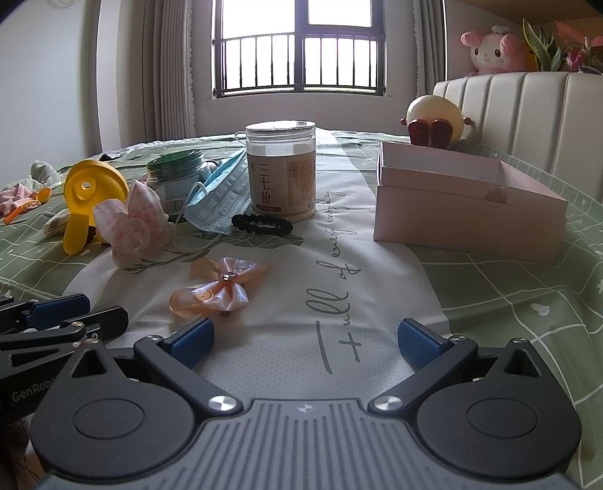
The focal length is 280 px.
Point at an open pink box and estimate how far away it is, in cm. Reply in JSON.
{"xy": [467, 210], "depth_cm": 20.9}
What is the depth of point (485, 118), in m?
0.725
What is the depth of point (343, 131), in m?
1.158
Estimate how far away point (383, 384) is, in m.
0.117
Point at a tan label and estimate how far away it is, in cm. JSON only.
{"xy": [280, 173], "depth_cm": 26.4}
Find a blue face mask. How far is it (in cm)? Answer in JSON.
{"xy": [221, 199], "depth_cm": 25.2}
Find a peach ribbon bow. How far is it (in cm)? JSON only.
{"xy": [221, 286], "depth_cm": 16.6}
